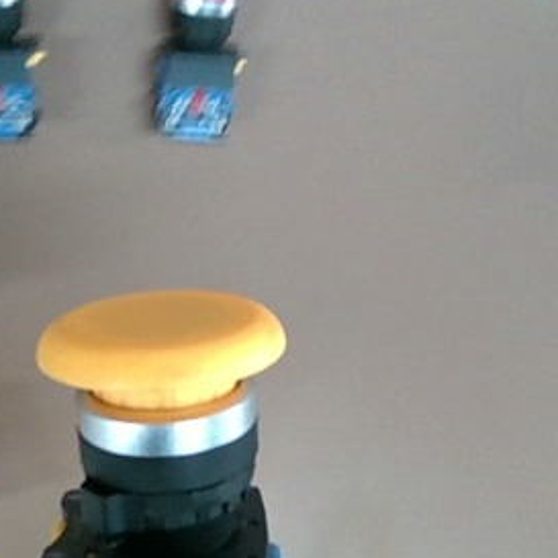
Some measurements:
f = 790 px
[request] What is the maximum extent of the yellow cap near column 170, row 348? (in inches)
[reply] Around 1.6 in.
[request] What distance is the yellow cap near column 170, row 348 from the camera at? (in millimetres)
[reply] Around 125 mm.
